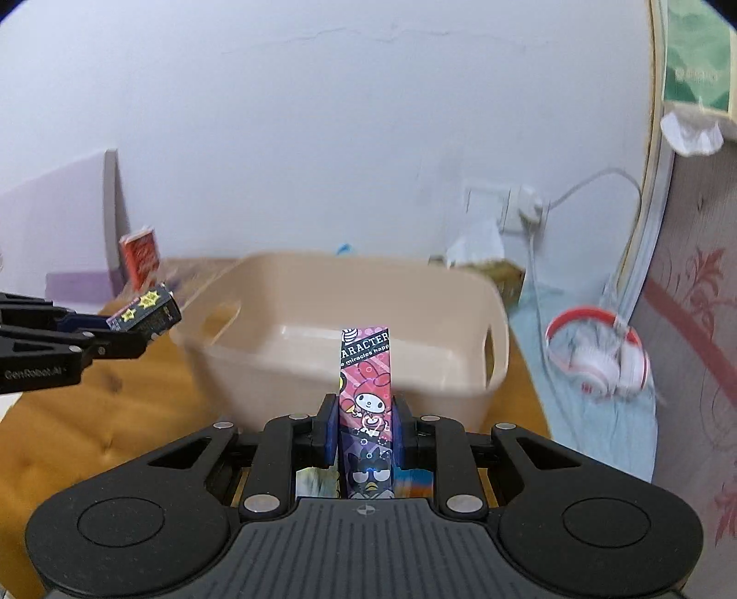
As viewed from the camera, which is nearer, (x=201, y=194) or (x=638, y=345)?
(x=638, y=345)

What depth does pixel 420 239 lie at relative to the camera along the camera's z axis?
66.3 cm

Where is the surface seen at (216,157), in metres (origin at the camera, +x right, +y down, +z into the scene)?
(-0.306, -0.344, 0.609)

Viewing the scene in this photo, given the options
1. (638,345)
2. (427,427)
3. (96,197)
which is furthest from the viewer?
(96,197)

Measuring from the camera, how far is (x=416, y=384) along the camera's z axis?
0.229 meters

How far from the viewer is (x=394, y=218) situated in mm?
647

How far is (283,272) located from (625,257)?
0.710 m

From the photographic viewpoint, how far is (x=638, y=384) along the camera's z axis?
40.6cm

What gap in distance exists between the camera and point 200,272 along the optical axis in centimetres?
66.3

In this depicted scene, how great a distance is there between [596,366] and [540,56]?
1.806 feet

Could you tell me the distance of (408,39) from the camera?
449 millimetres

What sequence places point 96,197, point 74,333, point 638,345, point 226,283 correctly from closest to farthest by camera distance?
1. point 74,333
2. point 226,283
3. point 638,345
4. point 96,197

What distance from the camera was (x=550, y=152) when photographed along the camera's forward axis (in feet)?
1.719

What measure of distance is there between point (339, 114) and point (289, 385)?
1.701 feet

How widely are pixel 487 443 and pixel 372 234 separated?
0.619m

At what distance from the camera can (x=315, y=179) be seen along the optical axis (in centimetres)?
62.0

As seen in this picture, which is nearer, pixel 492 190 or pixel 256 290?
pixel 256 290

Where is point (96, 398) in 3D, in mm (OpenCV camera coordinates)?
(-359, 101, 351)

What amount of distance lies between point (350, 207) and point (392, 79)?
26.5 cm

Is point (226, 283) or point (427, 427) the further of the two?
point (226, 283)

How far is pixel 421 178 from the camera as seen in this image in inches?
23.45

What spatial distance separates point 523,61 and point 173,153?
0.730m

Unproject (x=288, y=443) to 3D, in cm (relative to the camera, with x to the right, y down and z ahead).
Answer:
(-1.9, 3.0, 8.1)
